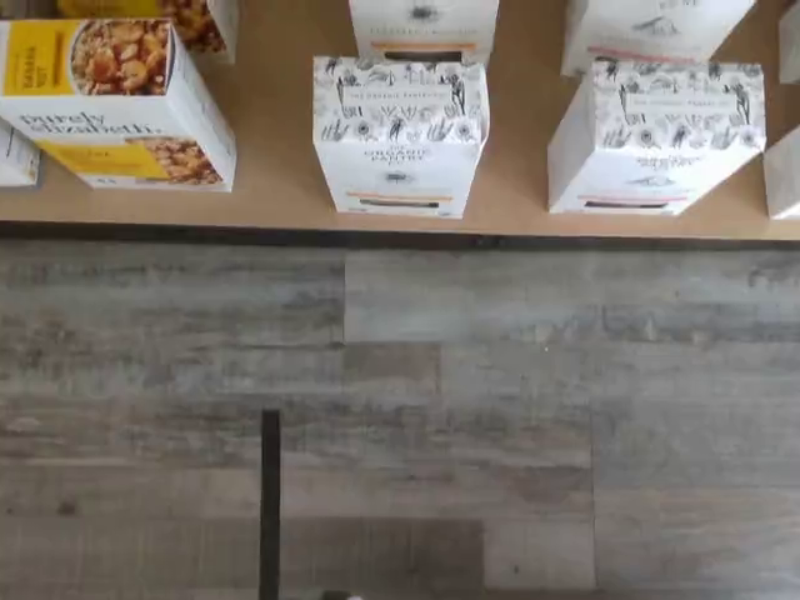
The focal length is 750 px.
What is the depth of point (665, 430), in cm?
74.5
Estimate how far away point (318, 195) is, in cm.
70.9
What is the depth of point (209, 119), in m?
0.613
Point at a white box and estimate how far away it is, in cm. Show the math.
Pixel: (401, 128)
Endpoints: (313, 134), (486, 142)
Span in the image = sqrt((486 - 313)**2 + (142 - 134)**2) = 173 px
True span ~ 12.1 cm
Depth = focal length * true span / span in the image = 750 * 12.1 / 173 = 52.5 cm
